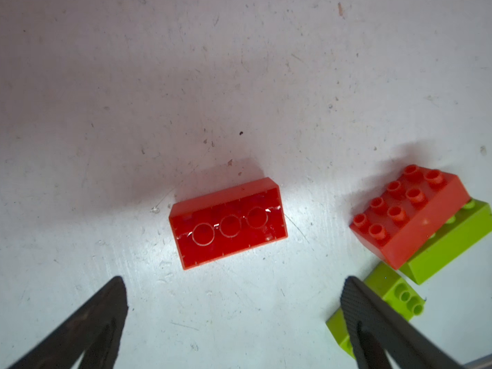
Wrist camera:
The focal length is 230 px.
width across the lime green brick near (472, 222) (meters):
0.020
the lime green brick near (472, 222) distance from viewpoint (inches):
5.8
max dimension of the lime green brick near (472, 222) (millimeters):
67
